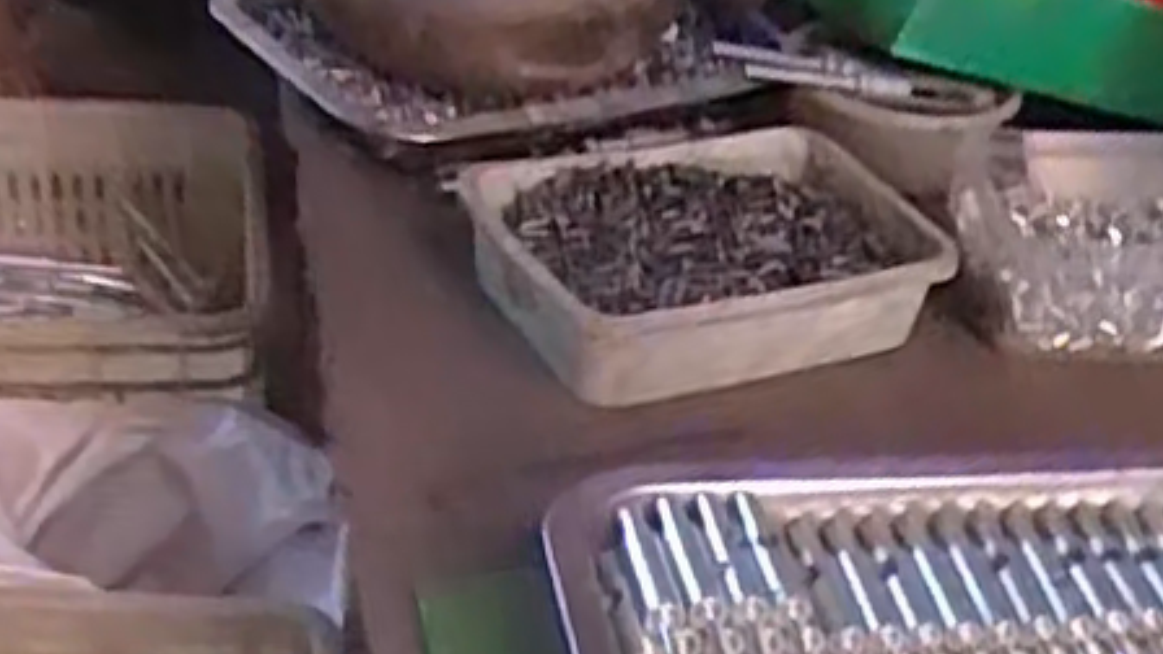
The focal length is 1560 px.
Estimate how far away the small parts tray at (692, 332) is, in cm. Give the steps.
Edges: (485, 295), (953, 237)
Physical size ≈ 19.5 cm
Apparent size = √((953 - 485)² + (295 - 237)²) = 472 px
Depth = focal length × physical size / apparent size = 1560 × 19.5 / 472 = 64.4 cm
